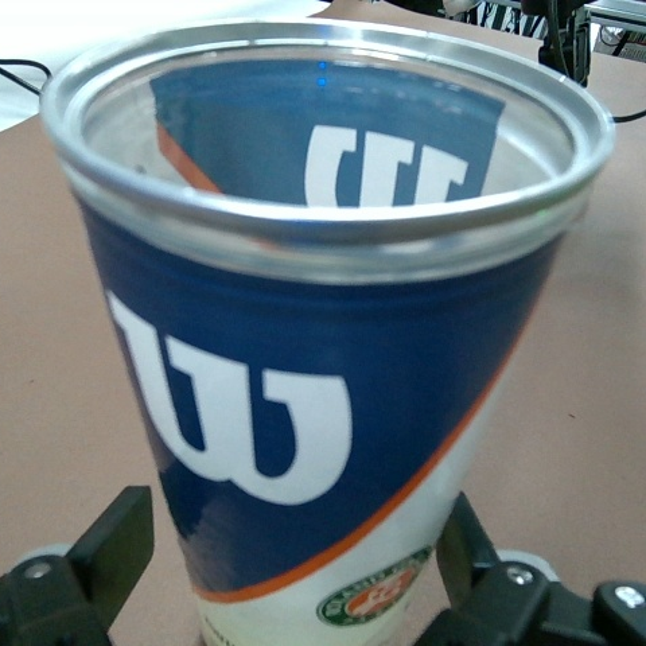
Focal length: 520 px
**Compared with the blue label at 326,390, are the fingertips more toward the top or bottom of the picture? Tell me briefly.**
The fingertips are nearer the bottom of the picture than the blue label at 326,390.

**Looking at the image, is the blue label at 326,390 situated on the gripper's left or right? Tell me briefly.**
Looks like right.

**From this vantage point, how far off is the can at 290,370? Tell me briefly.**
0.074 m, roughly.

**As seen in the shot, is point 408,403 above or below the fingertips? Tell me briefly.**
Point 408,403 appears above the fingertips in the shot.

